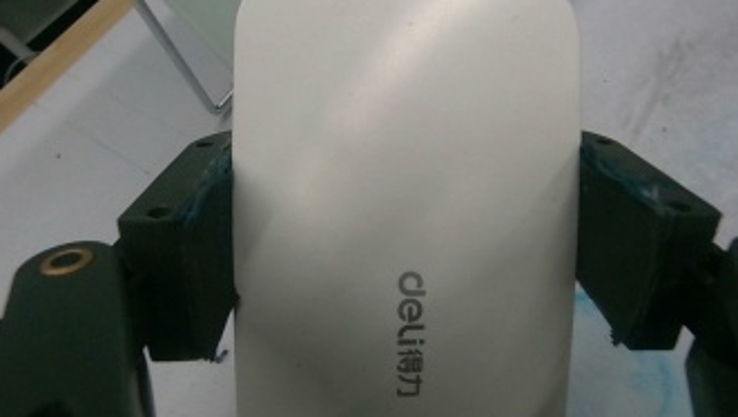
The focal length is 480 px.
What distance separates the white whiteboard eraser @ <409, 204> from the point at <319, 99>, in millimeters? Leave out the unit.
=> 23
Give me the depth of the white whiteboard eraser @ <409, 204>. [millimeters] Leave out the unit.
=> 81
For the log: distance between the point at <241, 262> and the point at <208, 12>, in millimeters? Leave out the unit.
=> 82
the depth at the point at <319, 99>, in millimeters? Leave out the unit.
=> 81
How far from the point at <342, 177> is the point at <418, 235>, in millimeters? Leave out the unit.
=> 16
